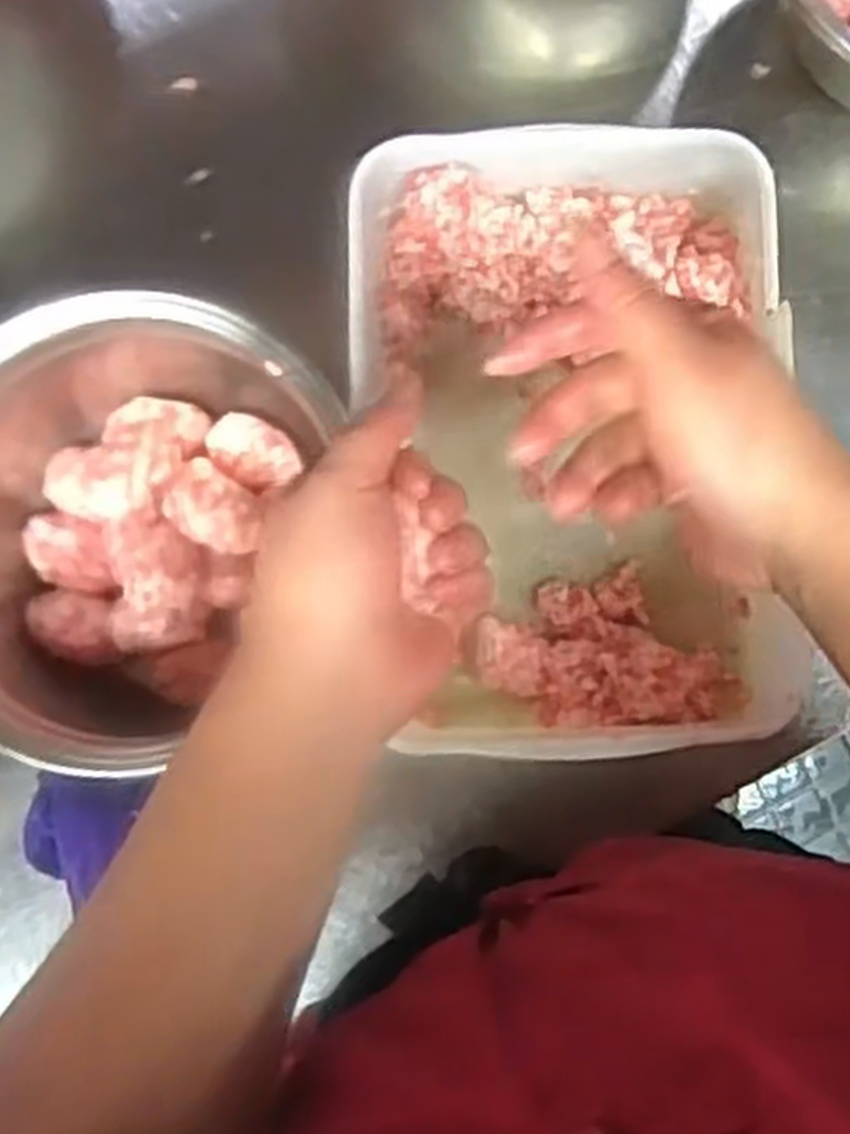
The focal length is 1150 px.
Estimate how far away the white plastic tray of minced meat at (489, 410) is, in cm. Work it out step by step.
Edge pixels: (577, 124), (577, 763)
Physical size ~ 32.4 cm
Apparent size = 763 - 124 = 639 px
Distance = focal length * physical size / apparent size = 1150 * 32.4 / 639 = 58.3 cm
